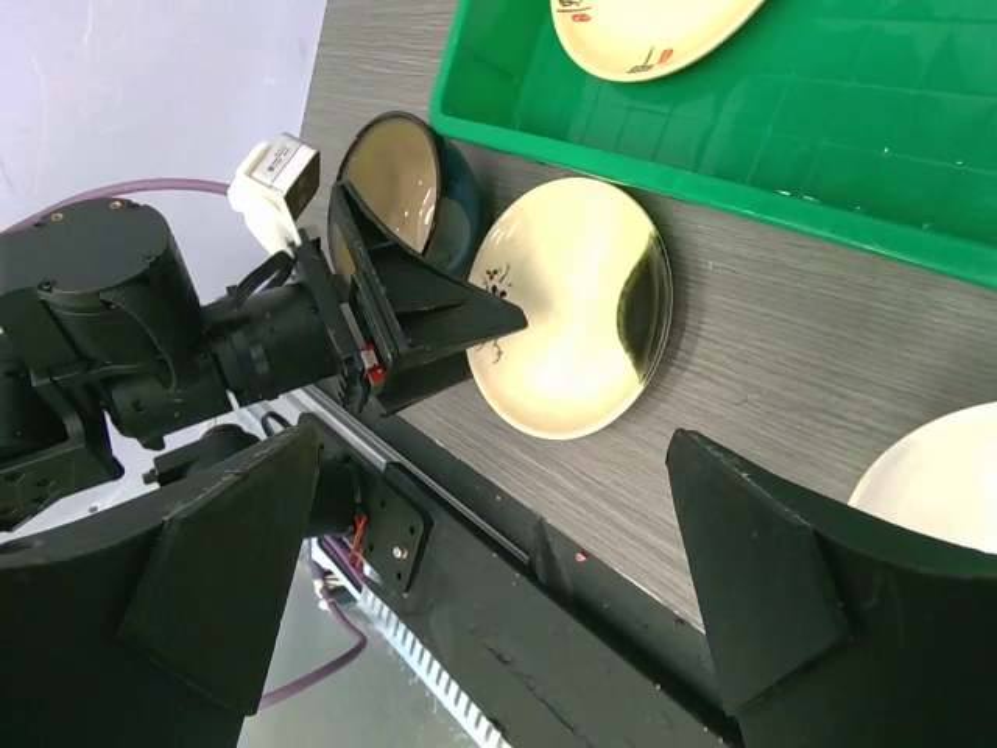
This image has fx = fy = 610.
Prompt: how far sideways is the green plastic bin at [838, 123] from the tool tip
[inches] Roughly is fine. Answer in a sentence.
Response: Centering the tool tip on the green plastic bin at [838, 123] calls for a sideways translation of 6 in right.

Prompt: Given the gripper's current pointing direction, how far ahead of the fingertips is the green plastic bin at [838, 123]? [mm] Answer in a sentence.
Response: Along the gripper's pointing direction, the green plastic bin at [838, 123] lies ahead of the fingertips by 174 mm.

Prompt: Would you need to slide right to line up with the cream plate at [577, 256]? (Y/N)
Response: Y

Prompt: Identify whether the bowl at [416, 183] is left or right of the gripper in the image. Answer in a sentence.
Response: From the hand's current position, the bowl at [416, 183] is to the left.

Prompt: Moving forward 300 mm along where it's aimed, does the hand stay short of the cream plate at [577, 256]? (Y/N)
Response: N

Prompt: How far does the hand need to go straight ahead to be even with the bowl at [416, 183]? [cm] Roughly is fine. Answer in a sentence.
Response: For the fingertips to be even with the bowl at [416, 183], the arm must advance 25 cm.

